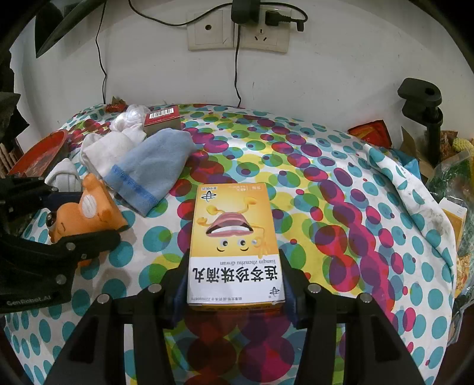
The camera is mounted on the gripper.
I'm wondering how far the yellow box at [234, 258] is from the polka-dot cloth at [354, 221]. In mm, please. Roughly is fine.
Measured point to point, the polka-dot cloth at [354, 221] and the yellow box at [234, 258] are 127 millimetres apart.
How wide does the yellow box at [234, 258] measure (mm)? Roughly is fine.
The yellow box at [234, 258] is approximately 50 millimetres in width.
